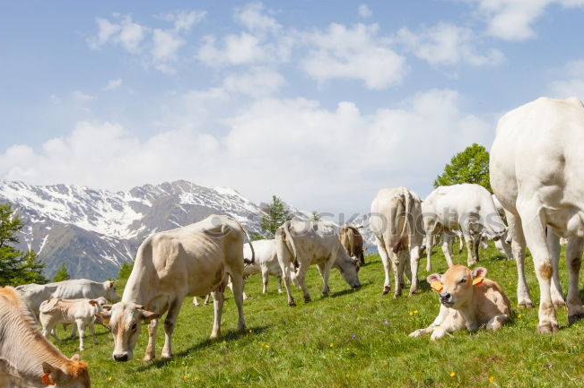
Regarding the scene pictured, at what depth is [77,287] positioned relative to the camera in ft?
92.5

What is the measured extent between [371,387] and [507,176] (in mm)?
4893

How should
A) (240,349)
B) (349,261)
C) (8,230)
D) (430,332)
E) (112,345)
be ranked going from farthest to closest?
(8,230), (349,261), (112,345), (240,349), (430,332)

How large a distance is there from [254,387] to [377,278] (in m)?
16.4

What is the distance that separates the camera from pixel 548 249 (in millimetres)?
8885

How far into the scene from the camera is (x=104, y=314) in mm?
12884

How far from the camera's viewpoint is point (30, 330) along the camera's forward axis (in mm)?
8527

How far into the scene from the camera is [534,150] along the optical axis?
893 centimetres

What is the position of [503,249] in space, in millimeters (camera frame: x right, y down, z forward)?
(8501, 2227, 20834)

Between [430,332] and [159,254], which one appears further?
[159,254]

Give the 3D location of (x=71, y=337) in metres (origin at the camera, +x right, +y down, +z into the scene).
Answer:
(-10.23, 6.76, 26.25)

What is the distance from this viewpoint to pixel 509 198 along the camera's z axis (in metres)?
10.2

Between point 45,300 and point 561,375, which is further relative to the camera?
point 45,300

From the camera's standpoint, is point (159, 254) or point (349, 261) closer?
point (159, 254)

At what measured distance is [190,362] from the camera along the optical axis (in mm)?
11857

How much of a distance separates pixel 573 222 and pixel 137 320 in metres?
9.40

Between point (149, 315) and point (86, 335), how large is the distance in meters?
16.2

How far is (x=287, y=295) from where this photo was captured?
2314cm

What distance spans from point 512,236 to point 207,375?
6764mm

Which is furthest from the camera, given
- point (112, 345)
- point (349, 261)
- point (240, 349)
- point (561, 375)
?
point (349, 261)

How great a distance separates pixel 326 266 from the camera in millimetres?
22989

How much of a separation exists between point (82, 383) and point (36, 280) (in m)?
51.9

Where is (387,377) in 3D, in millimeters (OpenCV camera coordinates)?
(1447, 2779, 7907)
